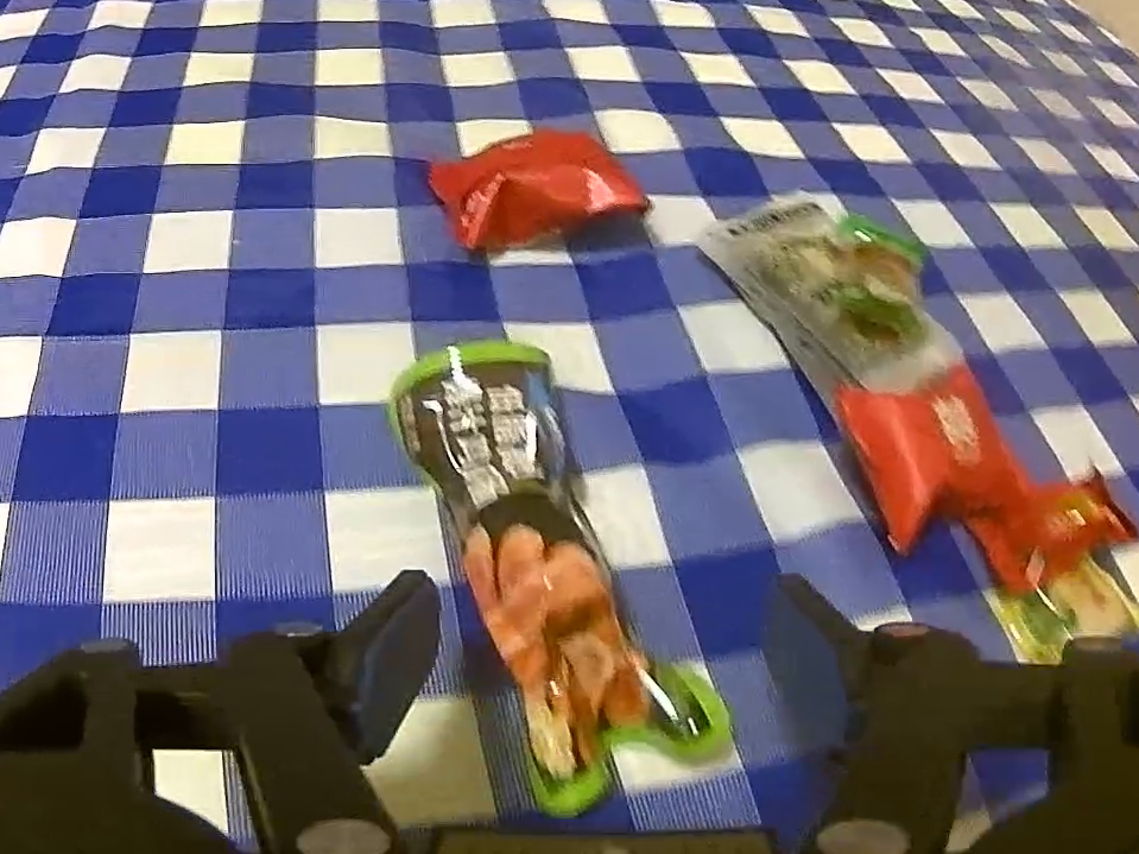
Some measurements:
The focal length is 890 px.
The red pouch located at x=544, y=182: how long, in cm? Roughly is fine. -> 6 centimeters
